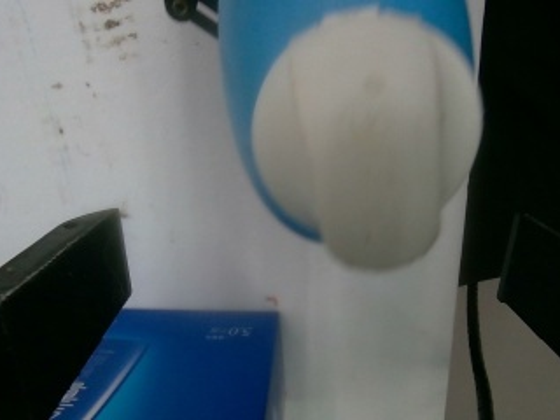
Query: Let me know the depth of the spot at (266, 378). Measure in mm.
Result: 242mm
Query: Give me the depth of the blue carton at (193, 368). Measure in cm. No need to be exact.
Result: 25cm
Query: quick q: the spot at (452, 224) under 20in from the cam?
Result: yes
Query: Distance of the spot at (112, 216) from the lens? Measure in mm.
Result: 88mm
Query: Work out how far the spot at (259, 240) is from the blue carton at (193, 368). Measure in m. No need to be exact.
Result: 0.10m
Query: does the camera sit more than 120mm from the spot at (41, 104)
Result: yes
